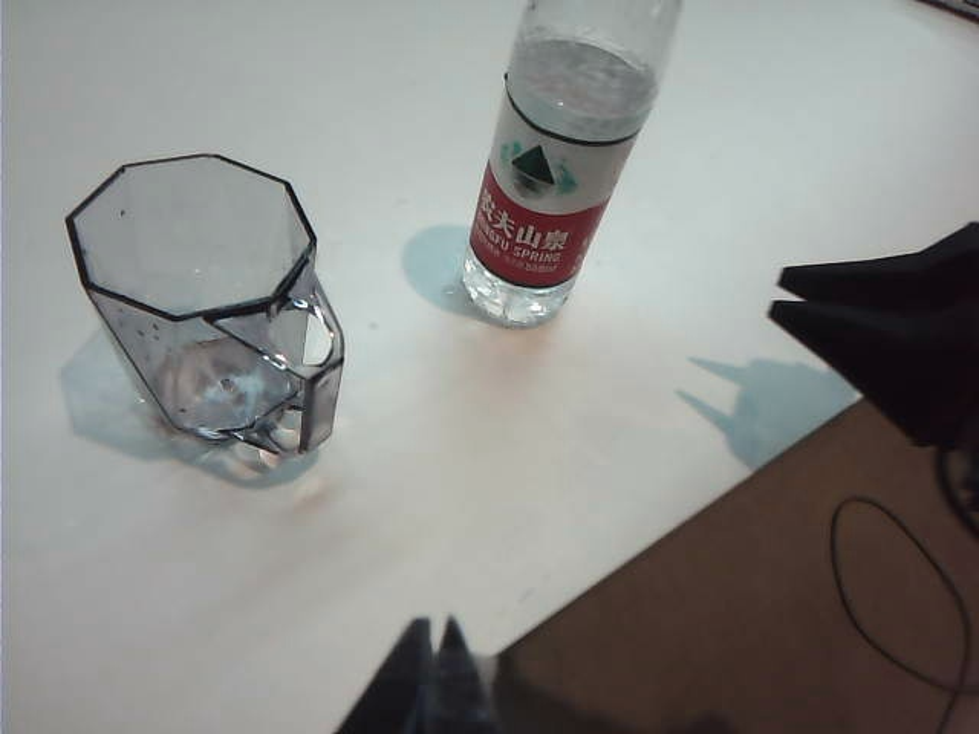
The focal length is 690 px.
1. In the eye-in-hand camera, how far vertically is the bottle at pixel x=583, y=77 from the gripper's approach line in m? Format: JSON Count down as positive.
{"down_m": -0.048}
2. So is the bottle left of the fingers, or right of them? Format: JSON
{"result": "right"}
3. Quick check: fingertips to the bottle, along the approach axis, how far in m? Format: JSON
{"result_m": 0.222}
